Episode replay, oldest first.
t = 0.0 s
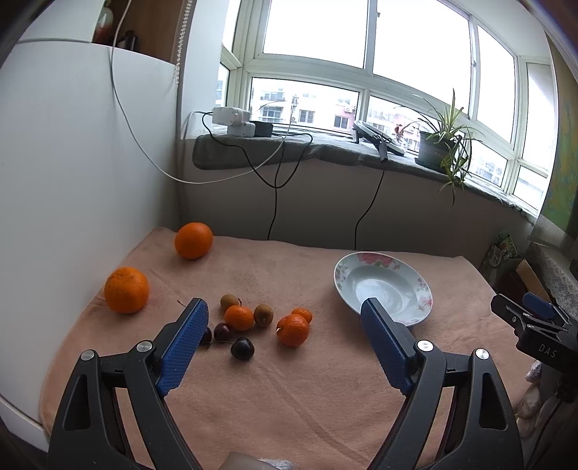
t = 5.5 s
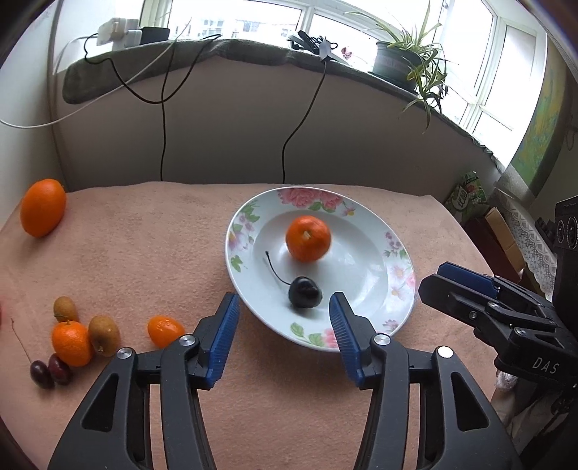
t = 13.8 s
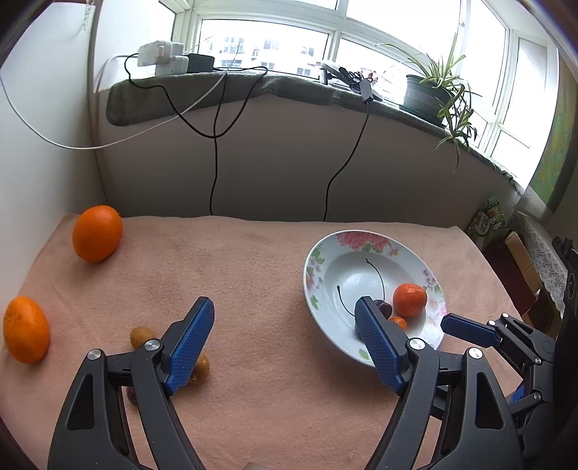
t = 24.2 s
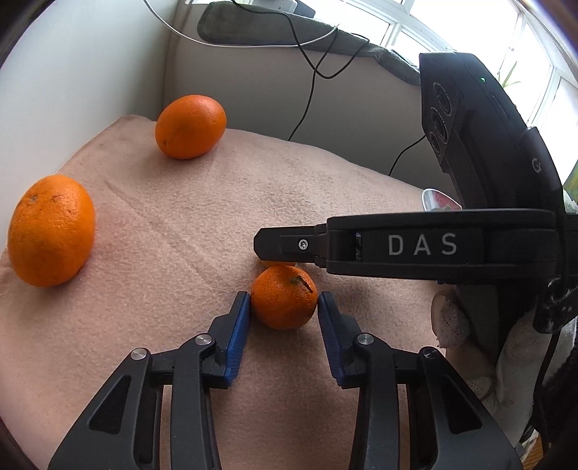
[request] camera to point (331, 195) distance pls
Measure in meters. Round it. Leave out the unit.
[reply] 0.21
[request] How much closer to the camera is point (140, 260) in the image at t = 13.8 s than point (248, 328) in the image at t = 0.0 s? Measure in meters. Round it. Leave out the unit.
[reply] 0.04
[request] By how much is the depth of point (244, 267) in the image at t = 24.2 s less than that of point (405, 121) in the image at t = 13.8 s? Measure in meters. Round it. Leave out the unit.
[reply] 0.23
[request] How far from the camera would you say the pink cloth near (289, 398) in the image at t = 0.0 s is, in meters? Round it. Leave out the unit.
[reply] 0.19
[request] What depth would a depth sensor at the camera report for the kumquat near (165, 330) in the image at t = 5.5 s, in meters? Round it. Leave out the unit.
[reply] 0.12
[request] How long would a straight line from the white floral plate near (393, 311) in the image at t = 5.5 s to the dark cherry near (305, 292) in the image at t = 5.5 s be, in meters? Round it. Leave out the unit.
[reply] 0.08
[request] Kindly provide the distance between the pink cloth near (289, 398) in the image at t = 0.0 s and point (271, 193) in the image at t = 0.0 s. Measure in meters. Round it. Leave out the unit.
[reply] 0.45
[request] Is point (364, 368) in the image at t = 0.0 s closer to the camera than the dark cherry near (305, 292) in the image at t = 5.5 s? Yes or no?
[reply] no
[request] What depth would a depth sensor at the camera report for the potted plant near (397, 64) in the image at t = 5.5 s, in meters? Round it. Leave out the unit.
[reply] 0.35
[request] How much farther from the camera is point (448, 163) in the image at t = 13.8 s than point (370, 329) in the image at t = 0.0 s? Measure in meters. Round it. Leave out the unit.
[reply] 0.36
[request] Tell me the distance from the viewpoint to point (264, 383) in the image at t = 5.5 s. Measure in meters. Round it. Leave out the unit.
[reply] 0.13
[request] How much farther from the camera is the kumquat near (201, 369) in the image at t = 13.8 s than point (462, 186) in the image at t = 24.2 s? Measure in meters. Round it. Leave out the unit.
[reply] 0.06
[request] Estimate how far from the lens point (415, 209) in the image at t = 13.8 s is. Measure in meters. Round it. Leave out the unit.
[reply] 0.54
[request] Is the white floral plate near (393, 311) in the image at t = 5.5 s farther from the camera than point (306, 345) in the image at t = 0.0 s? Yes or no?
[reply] no
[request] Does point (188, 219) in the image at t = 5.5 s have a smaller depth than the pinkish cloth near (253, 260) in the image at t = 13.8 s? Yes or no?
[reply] yes
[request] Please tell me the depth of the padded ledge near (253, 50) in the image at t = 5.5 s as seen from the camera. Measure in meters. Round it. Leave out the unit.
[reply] 0.26
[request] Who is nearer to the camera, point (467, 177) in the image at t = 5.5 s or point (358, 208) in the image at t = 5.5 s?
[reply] point (358, 208) in the image at t = 5.5 s
